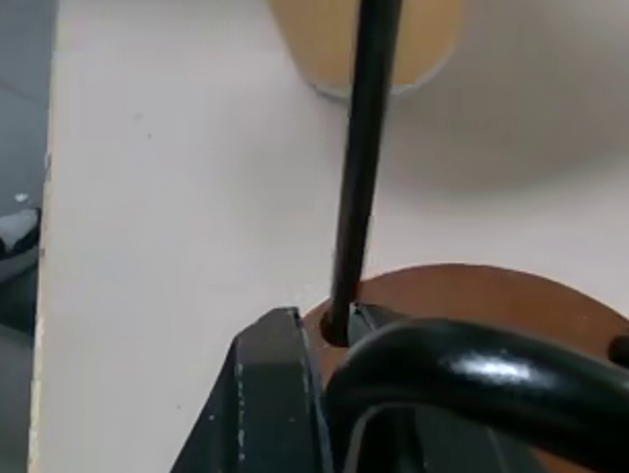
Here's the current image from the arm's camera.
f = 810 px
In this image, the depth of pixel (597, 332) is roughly 16.7 cm.
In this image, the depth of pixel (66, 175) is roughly 25.1 cm.
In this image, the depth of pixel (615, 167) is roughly 21.8 cm.
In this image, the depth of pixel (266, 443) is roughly 6.8 cm.
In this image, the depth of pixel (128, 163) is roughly 25.0 cm.
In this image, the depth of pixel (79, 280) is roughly 22.8 cm.
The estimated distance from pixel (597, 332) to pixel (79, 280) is 13.8 cm.
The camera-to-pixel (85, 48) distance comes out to 28.4 cm.
